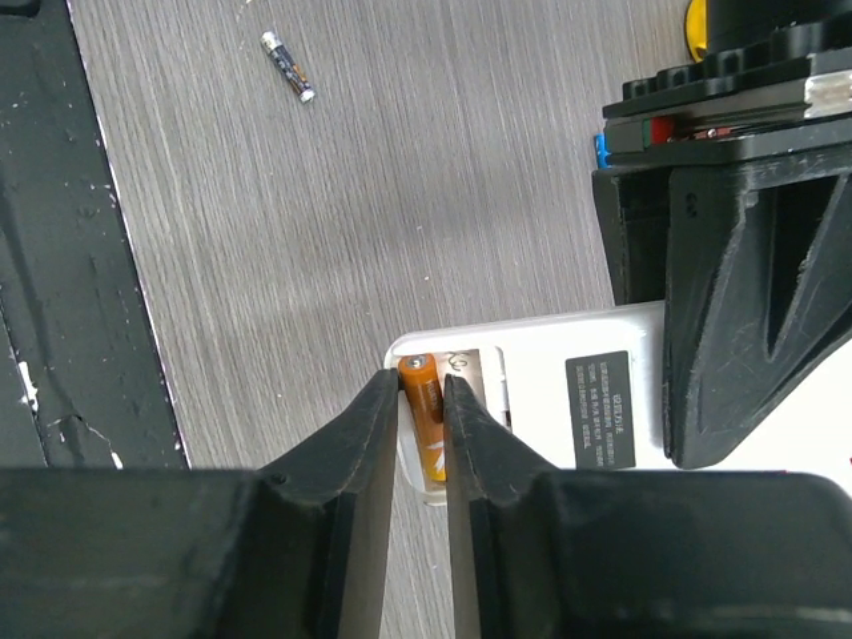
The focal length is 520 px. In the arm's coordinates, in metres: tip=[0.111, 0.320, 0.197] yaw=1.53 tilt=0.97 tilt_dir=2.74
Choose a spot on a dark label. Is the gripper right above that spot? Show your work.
Dark label: pixel (599, 378)
Where the gripper would land: (418, 382)
Error right in the image ≈ 0.041 m
Error up in the image ≈ 0.003 m
Image right, in the arm's axes = (cos(yaw), sin(yaw)) = (cos(1.53), sin(1.53)) = (0.041, 0.999)
Image up, in the arm's axes = (-sin(yaw), cos(yaw)) = (-0.999, 0.041)
Move = error right * image right + error up * image up = 0.041 * (0.041, 0.999) + 0.003 * (-0.999, 0.041) = (-0.001, 0.041) m
New position = tip + move = (0.111, 0.320) + (-0.001, 0.041) = (0.110, 0.361) m
Length of the move = sqrt((-0.001)^2 + 0.041^2) = 0.041 m
Lined up (within 0.02 m)? 0.041 >= 0.02, so no
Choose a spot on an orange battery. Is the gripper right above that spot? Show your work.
Orange battery: pixel (418, 369)
Where the gripper would land: (418, 382)
Error right in the image ≈ -0.004 m
Error up in the image ≈ 0.005 m
Image right, in the arm's axes = (cos(yaw), sin(yaw)) = (cos(1.53), sin(1.53)) = (0.041, 0.999)
Image up, in the arm's axes = (-sin(yaw), cos(yaw)) = (-0.999, 0.041)
Move = error right * image right + error up * image up = -0.004 * (0.041, 0.999) + 0.005 * (-0.999, 0.041) = (-0.005, -0.004) m
New position = tip + move = (0.111, 0.320) + (-0.005, -0.004) = (0.106, 0.316) m
Length of the move = sqrt((-0.005)^2 + (-0.004)^2) = 0.006 m
Lined up (within 0.02 m)? 0.006 < 0.02, so yes
